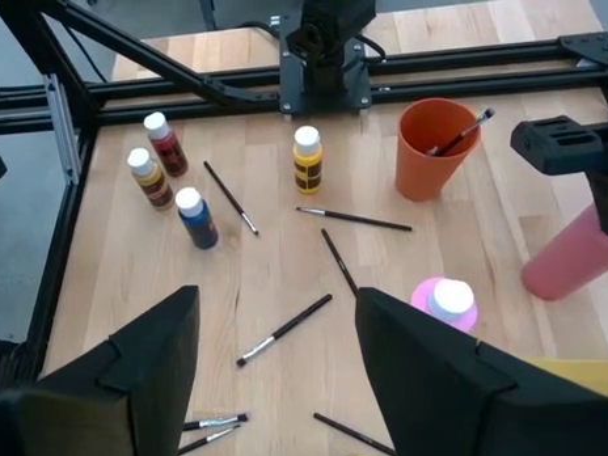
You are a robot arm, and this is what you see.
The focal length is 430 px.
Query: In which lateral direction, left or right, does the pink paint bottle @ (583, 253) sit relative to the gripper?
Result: I'd say right.
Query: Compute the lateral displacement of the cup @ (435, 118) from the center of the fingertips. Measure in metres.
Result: It comes to 0.204m to the right.
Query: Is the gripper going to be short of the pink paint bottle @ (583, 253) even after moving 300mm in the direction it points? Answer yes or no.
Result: No
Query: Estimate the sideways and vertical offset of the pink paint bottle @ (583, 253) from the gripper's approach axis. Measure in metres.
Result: You'd move 0.285m to the right and 0.090m down.
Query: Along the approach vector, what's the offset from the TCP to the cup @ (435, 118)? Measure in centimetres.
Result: 39.3cm.
